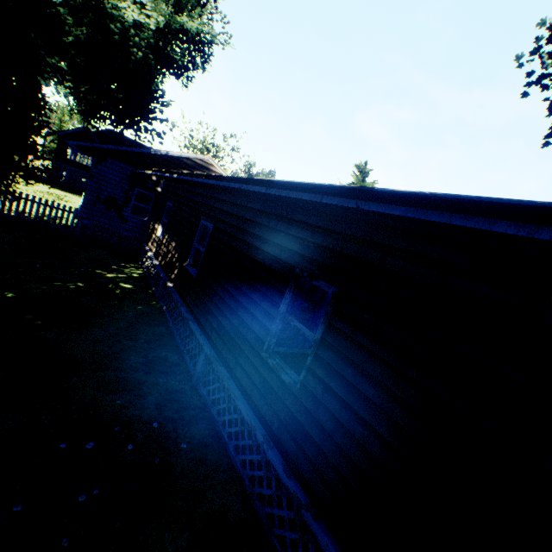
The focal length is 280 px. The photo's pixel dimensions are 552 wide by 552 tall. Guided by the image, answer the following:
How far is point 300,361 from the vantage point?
747 cm

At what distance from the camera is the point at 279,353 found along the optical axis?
748 cm

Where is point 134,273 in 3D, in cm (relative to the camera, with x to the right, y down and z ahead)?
(-641, -10, 1254)

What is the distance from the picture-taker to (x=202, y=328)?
681 centimetres

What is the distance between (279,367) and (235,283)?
2299 mm

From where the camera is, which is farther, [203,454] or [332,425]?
[203,454]

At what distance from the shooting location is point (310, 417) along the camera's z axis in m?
3.63

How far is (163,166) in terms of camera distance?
50.3 feet

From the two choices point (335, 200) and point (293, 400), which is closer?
point (335, 200)

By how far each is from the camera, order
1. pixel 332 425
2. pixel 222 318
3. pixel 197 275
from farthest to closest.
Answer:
pixel 197 275
pixel 222 318
pixel 332 425

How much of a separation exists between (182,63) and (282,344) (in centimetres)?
3139

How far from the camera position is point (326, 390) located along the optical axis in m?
3.53

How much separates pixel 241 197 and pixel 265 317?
3.21 metres

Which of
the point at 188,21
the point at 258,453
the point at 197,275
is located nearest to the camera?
the point at 258,453

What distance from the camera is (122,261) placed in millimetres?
13609

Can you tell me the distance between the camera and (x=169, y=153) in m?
14.8

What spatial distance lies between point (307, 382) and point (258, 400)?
3.89 ft

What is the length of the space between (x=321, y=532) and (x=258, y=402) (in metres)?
1.85

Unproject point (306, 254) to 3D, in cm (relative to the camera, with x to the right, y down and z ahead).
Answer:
(49, -35, 438)

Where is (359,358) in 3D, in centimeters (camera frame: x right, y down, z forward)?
(98, 97, 326)

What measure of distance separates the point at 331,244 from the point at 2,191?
11100mm

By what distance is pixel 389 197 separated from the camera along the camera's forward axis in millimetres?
1898

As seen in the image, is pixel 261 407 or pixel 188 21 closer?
pixel 261 407
